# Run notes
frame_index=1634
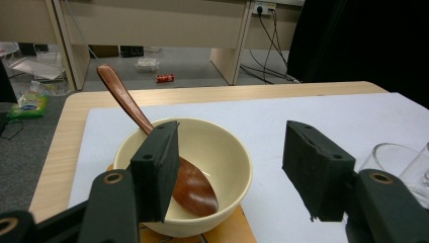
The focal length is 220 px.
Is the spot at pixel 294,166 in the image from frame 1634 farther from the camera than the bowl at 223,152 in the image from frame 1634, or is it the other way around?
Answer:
the bowl at 223,152 in the image from frame 1634
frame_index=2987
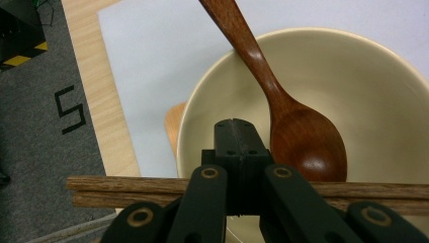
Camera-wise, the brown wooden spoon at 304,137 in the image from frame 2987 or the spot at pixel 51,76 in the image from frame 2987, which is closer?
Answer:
the brown wooden spoon at 304,137 in the image from frame 2987
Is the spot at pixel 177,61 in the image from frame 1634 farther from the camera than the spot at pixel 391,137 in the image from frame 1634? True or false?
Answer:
true
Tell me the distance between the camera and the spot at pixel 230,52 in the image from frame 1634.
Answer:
1861 mm
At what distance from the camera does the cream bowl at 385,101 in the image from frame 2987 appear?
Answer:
115 mm
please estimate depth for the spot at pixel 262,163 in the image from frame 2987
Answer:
77 mm
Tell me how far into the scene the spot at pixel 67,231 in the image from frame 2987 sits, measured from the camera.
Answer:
849 mm
